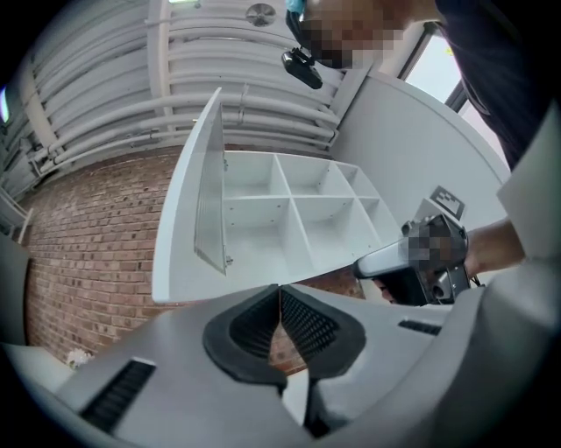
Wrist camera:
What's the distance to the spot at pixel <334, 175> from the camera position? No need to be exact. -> Its depth is about 83cm.
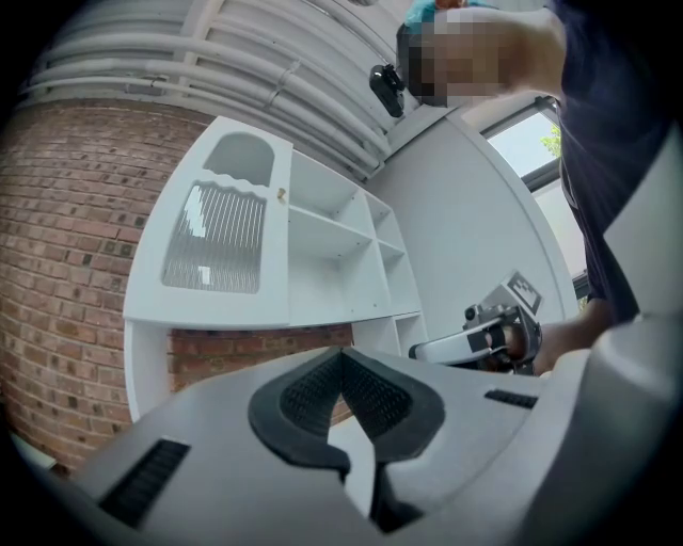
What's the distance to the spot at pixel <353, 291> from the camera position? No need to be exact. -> Its depth is about 73cm.
